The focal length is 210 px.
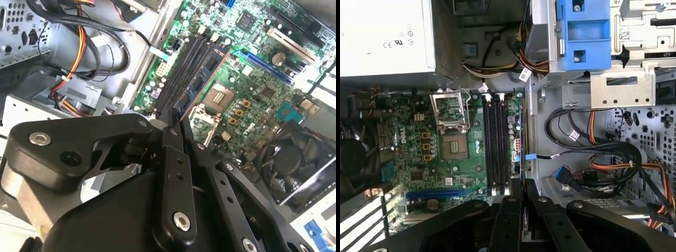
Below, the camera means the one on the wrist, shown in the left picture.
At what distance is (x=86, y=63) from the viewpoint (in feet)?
1.049

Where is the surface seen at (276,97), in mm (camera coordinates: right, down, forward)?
(181, -46, 344)

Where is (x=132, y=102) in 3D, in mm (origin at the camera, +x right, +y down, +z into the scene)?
(-59, -39, 350)

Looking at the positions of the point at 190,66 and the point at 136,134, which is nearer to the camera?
the point at 136,134

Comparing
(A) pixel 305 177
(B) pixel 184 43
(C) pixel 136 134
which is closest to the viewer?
(C) pixel 136 134

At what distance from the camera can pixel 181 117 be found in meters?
0.146

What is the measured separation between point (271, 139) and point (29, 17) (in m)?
0.367

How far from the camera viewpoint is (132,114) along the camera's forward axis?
0.111 metres

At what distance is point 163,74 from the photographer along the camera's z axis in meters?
0.313

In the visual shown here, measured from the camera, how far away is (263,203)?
0.094 meters

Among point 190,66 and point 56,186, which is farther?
point 190,66

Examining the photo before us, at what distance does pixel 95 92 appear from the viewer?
287mm

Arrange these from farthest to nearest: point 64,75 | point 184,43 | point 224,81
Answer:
point 224,81, point 184,43, point 64,75

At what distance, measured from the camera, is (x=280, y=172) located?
11.32 inches

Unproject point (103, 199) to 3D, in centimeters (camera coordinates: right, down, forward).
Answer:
(-2.0, 2.3, 6.6)

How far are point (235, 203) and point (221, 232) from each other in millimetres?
15

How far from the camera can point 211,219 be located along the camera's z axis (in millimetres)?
77

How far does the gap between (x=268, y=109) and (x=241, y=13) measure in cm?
16.3

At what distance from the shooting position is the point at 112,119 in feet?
0.319

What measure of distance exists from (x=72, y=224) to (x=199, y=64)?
288 millimetres

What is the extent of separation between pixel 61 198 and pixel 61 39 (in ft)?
1.018

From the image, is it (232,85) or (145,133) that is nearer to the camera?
(145,133)

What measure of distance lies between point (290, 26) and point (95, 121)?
31.4cm
